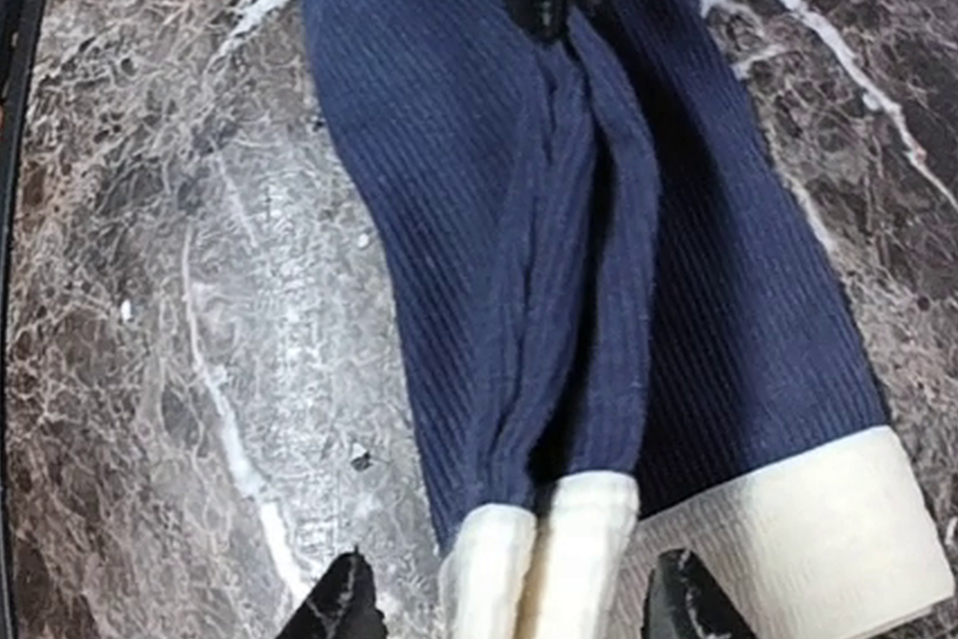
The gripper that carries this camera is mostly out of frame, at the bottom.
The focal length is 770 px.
[request] does the gripper need to shift right to line up with the navy cloth seen at [617, 293]
[reply] yes
[request] How much does the wrist need to advance for the fingertips to be even with the navy cloth seen at [617, 293]?
[reply] 29mm
[request] Find the gripper-frame vertical offset from the pointing axis to the navy cloth seen at [617, 293].
[reply] up: 34mm
